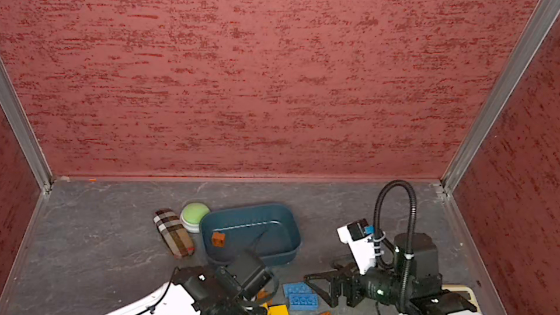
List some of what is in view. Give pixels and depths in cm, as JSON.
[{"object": "green round ball", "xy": [190, 216], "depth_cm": 112.2}]
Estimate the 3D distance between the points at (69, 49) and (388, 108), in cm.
79.7
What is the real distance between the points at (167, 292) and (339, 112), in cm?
75.9
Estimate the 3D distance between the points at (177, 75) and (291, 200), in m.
0.461
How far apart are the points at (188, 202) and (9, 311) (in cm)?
51.8
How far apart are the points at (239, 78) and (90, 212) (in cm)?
54.0
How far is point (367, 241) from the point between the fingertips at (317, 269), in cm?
12.9
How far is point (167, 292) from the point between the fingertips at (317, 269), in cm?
38.1
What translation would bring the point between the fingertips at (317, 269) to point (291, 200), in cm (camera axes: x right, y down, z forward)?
0.1, -15.5, 37.3
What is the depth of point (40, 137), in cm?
117.4
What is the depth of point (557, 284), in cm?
86.8
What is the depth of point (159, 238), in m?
1.100
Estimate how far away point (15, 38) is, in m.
0.961
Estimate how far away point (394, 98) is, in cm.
106.9
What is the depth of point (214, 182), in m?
1.264
